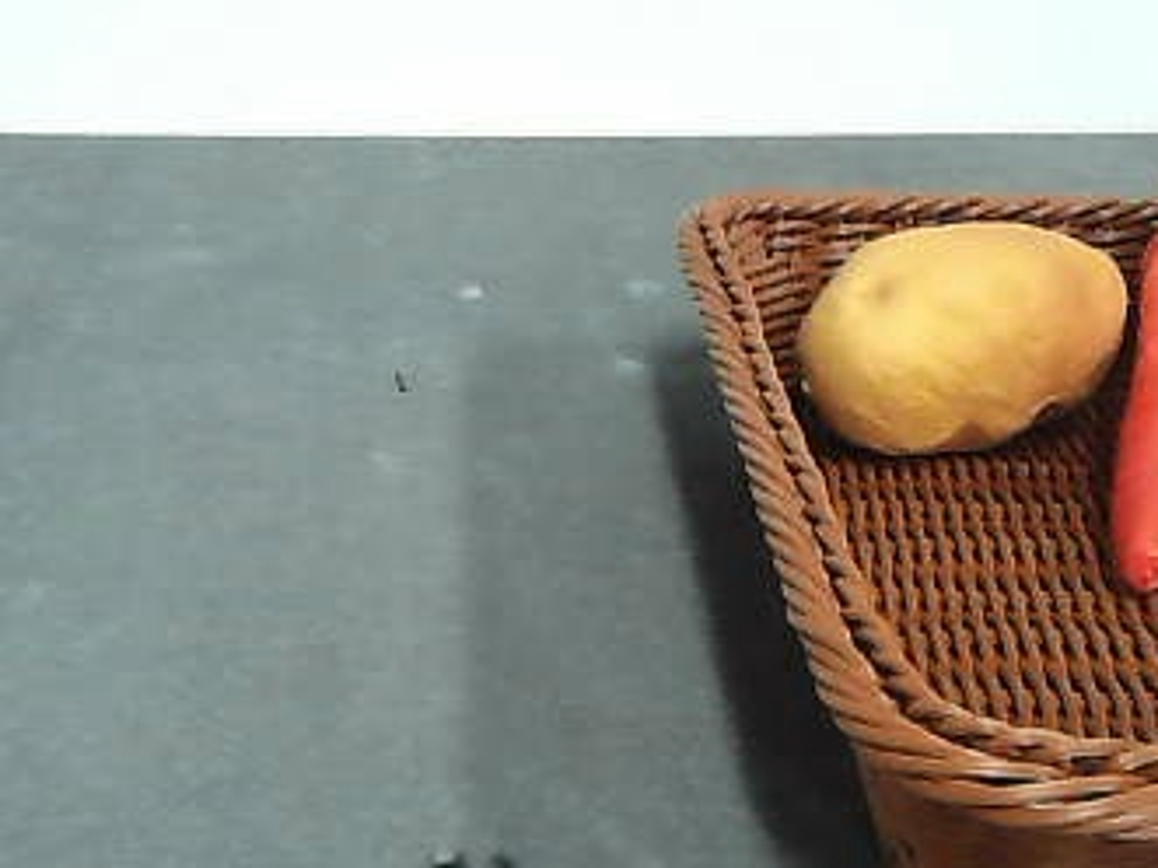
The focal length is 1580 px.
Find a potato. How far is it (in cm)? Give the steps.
Pixel: (974, 327)
Edges: (798, 354), (1125, 318)
Size in the image = √((1125 - 798)² + (354 - 318)²) = 329 px
Physical size ≈ 8.9 cm
Depth = focal length × physical size / size in the image = 1580 × 8.9 / 329 = 42.7 cm
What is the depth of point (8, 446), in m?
0.45
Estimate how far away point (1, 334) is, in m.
0.52
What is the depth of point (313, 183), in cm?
66.6
